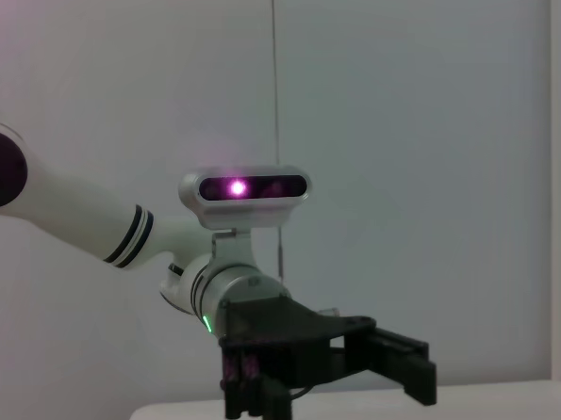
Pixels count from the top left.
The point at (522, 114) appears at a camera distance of 76.6 centimetres.
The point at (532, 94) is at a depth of 76.5 centimetres.
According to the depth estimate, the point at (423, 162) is 75.8 centimetres from the camera.
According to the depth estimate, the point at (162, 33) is 71.2 centimetres from the camera.
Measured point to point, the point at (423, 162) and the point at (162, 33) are 37.3 centimetres apart.
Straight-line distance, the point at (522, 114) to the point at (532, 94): 2.9 centimetres.
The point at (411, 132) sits 75.3 centimetres from the camera.
